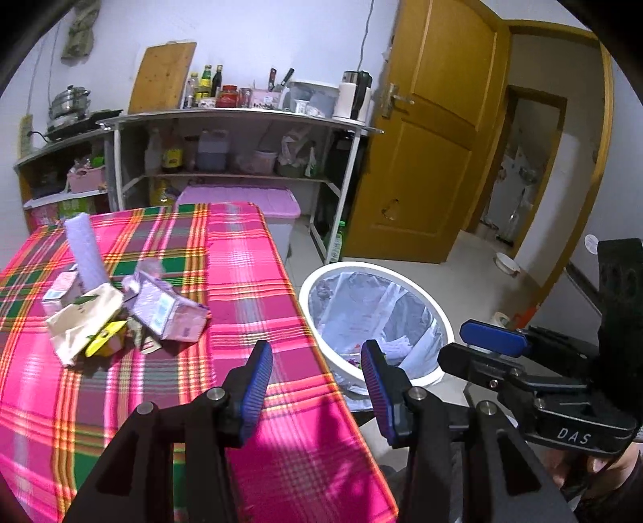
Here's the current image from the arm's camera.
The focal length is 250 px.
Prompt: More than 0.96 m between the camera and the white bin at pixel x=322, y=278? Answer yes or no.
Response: No

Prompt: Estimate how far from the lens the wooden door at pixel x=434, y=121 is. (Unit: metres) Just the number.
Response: 0.970

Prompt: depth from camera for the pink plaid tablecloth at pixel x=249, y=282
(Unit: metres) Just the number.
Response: 0.297

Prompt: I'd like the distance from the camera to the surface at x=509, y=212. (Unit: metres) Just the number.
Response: 2.583

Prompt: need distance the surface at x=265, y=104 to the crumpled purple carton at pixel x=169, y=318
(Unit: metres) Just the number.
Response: 1.218

